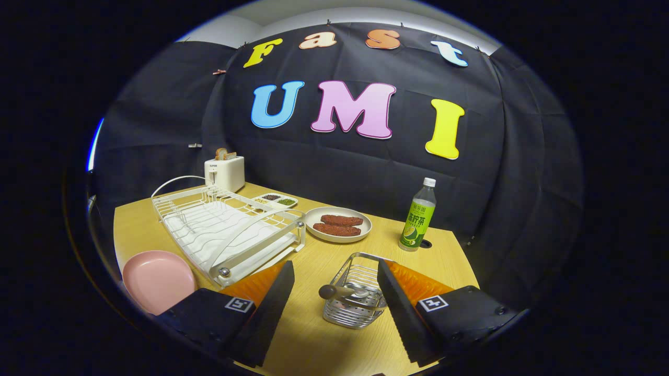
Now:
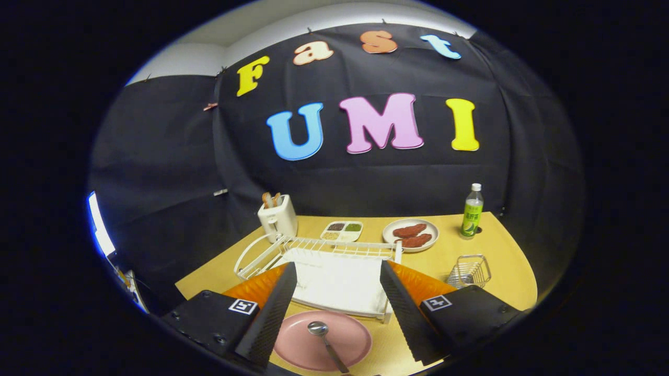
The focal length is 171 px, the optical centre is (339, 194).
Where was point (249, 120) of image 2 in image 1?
[242, 88]
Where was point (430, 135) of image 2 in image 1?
[401, 130]
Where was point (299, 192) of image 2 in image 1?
[257, 160]
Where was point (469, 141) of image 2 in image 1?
[447, 147]
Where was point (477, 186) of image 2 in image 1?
[431, 180]
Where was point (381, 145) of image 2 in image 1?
[345, 128]
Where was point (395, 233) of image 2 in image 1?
[323, 217]
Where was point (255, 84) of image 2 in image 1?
[260, 60]
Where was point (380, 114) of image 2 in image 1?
[354, 99]
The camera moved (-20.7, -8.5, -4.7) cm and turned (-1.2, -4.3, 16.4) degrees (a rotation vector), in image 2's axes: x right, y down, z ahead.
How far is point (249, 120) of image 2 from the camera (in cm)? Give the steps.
In image 1: (242, 88)
Lens distortion: too large to triangulate
Depth ≈ 80.4 cm
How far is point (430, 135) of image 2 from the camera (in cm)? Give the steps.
In image 1: (401, 130)
Lens distortion: too large to triangulate
Depth ≈ 65.2 cm
